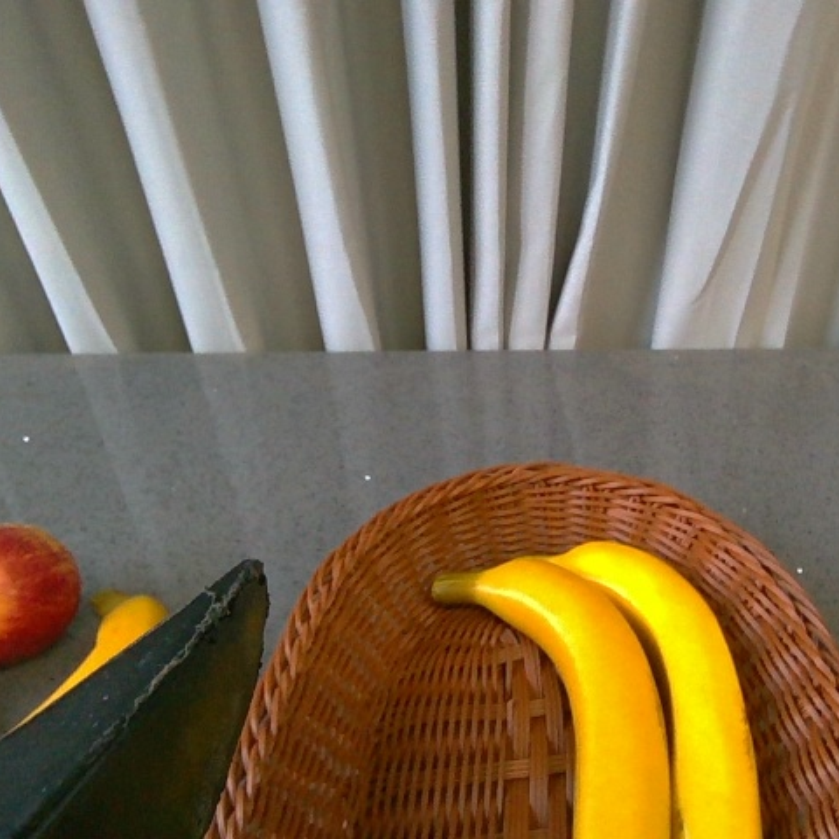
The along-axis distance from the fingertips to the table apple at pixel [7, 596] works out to 7.3 inches.
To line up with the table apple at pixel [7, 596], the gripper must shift left.
